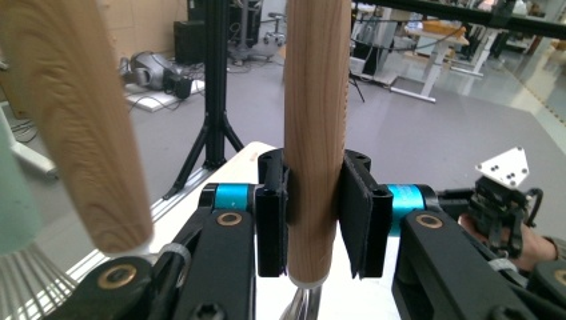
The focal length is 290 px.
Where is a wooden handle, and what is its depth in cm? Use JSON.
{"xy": [319, 16], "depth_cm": 7.9}
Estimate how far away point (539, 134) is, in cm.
287.9
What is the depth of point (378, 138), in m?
2.301
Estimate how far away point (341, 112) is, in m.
0.088
